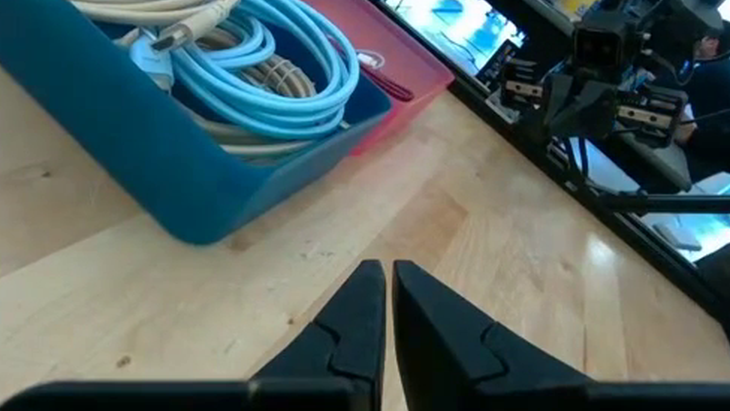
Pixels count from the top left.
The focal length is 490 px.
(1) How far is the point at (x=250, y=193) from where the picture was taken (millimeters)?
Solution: 213
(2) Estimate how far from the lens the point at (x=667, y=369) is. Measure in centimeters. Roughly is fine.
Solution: 46
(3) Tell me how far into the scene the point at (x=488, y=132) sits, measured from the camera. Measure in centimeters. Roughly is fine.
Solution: 66
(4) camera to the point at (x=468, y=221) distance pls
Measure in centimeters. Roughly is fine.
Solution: 44
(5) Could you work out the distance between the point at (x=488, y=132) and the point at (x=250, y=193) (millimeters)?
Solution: 504
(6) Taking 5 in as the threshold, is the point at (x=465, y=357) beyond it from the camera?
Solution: Nope.
